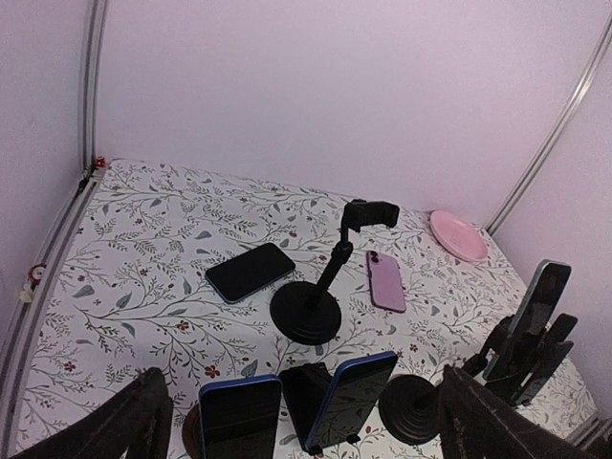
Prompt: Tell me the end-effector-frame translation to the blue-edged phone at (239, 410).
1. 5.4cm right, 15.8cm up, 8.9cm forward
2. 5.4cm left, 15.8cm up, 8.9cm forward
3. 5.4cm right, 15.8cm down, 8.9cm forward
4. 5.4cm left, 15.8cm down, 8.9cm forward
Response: 4. 5.4cm left, 15.8cm down, 8.9cm forward

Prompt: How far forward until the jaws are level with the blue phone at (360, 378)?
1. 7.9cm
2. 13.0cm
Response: 2. 13.0cm

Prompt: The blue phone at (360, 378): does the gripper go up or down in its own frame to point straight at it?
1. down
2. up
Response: 1. down

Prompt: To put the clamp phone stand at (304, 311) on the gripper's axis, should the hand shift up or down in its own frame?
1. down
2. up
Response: 1. down

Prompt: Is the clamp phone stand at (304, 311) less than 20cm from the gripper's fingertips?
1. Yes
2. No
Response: 2. No

